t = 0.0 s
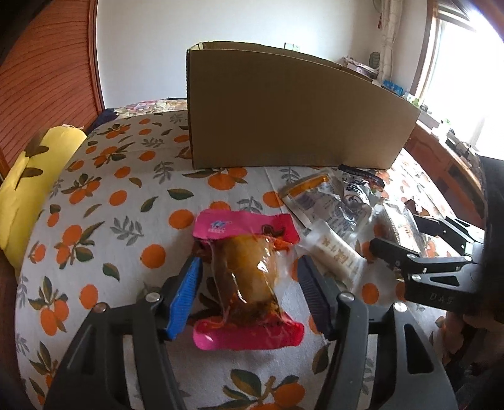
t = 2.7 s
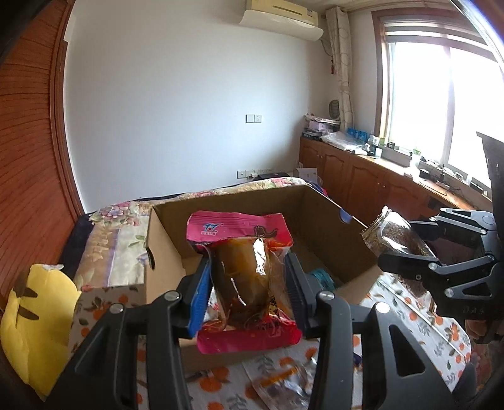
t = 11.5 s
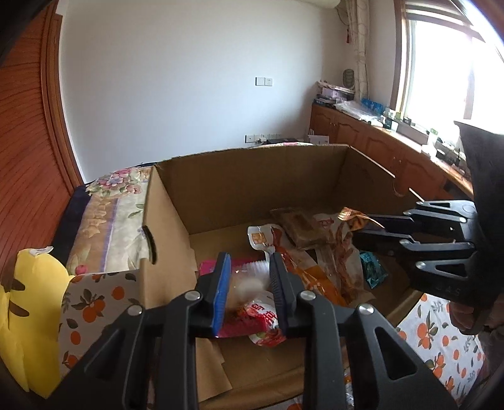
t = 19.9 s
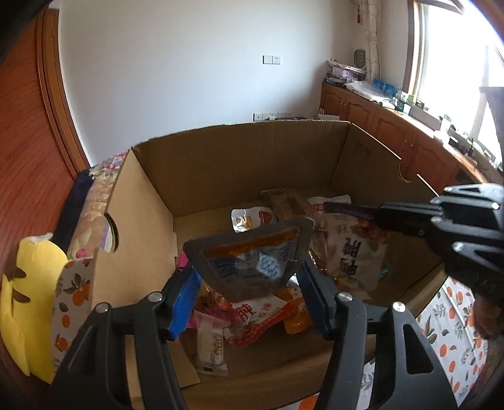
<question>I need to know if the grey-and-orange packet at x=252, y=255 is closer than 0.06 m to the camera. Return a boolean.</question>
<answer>False</answer>
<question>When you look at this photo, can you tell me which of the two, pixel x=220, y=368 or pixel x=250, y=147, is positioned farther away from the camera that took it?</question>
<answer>Looks like pixel x=250, y=147.</answer>
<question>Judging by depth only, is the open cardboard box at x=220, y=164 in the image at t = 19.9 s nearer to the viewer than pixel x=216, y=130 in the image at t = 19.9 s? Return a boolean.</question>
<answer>False</answer>
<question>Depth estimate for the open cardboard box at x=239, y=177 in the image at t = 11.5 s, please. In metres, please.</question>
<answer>The depth is 0.255 m.</answer>
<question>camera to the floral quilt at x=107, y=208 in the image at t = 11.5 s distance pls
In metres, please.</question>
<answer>That's 0.651 m.</answer>
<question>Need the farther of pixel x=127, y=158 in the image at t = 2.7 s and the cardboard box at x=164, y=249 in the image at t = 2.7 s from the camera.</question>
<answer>Looks like pixel x=127, y=158 in the image at t = 2.7 s.</answer>
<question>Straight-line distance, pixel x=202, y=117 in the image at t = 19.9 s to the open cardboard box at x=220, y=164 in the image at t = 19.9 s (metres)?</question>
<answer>Around 1.669 m, point to point.</answer>
